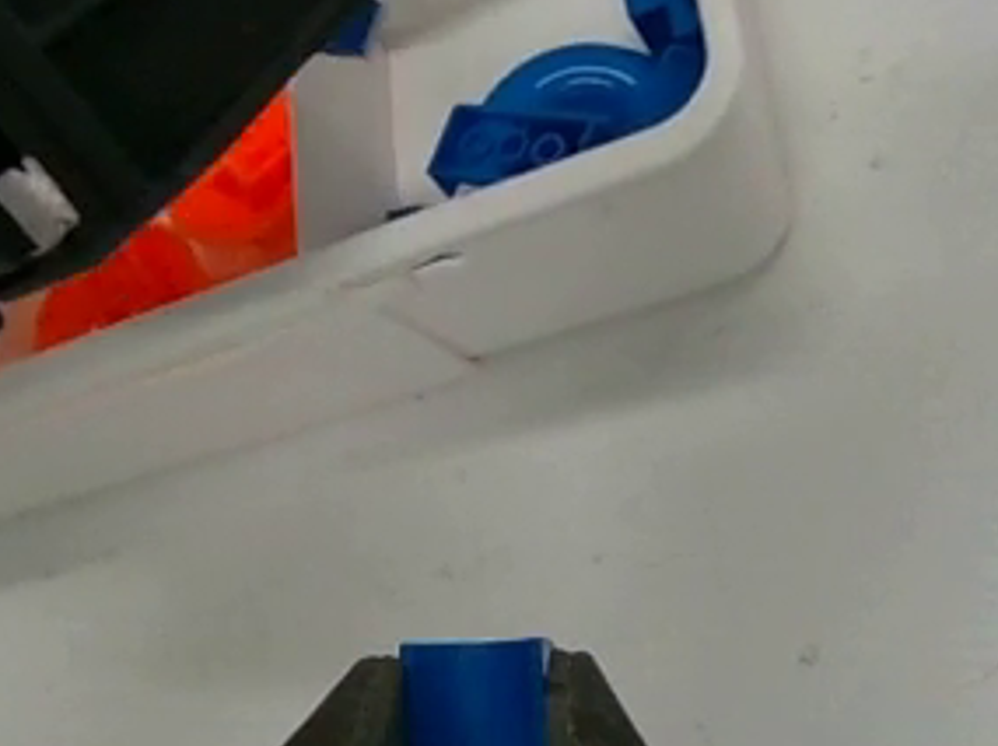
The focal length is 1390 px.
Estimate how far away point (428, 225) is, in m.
0.217
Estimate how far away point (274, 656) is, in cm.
28.8
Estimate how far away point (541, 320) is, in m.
0.264
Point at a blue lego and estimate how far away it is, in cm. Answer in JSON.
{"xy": [488, 145], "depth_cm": 26.0}
